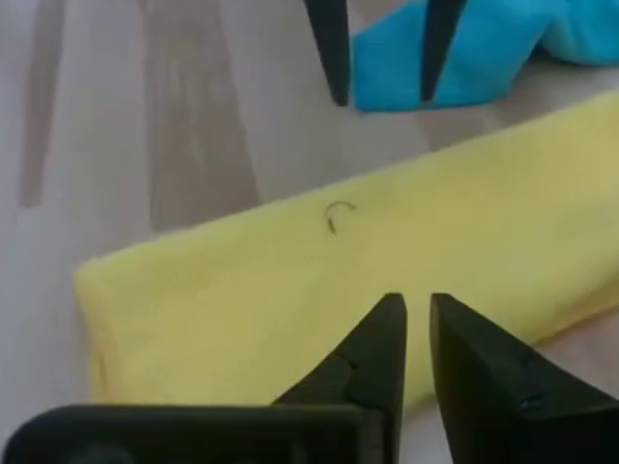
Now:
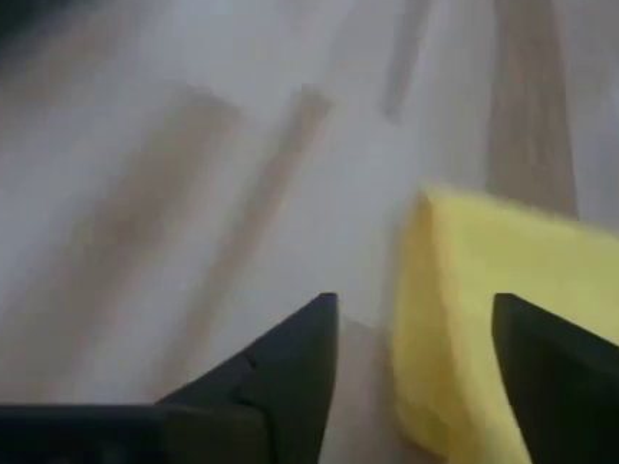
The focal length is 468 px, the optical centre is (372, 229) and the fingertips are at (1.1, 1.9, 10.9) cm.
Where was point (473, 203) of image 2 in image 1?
[120, 257]
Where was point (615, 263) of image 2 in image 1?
[288, 225]
